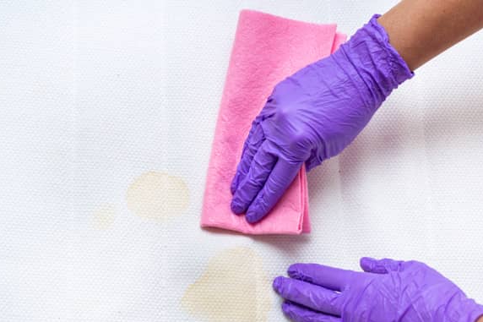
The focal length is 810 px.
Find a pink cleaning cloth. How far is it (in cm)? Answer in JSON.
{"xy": [246, 100], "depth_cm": 82.3}
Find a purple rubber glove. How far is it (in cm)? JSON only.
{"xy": [314, 117], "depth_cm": 77.9}
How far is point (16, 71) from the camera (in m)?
0.81
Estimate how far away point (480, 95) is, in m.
0.87
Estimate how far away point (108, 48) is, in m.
0.82
